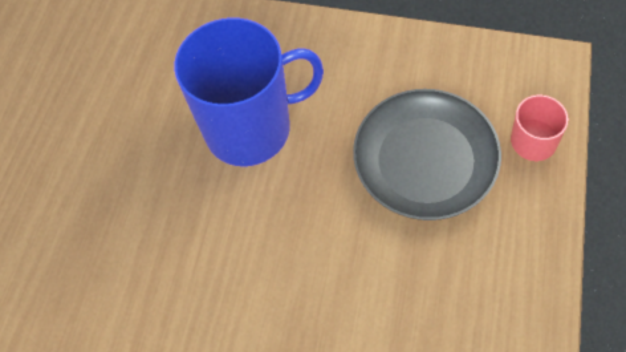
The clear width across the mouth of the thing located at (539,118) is 5cm.
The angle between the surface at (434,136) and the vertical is 90°.
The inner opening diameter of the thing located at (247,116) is 9cm.
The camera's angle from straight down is 27°.
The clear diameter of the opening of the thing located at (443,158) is 14cm.
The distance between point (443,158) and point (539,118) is 11cm.
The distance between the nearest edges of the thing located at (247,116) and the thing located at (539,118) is 19cm.
